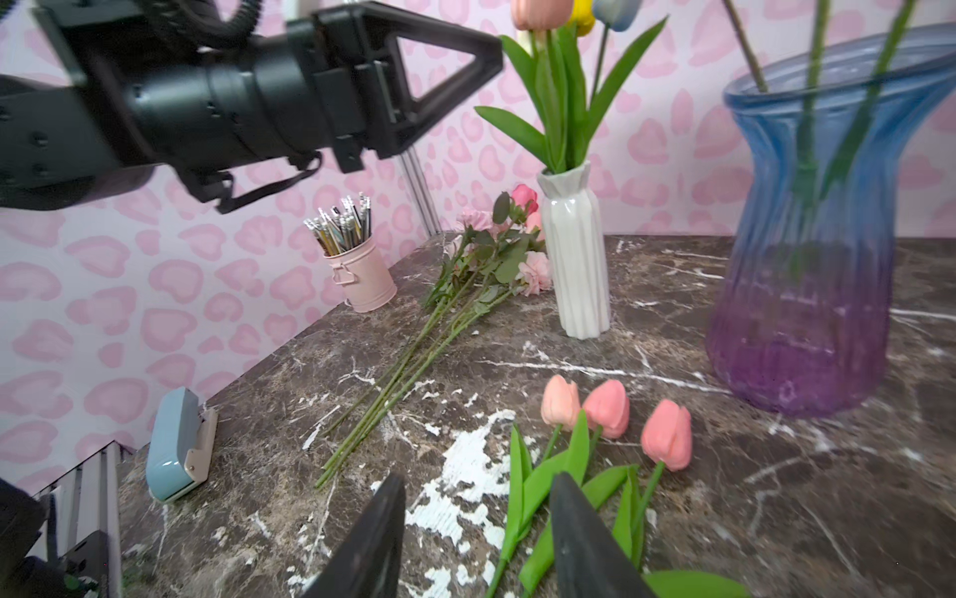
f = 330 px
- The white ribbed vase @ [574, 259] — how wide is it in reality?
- A grasp on the white ribbed vase @ [574, 259] requires a jaw opening of about 0.057 m.
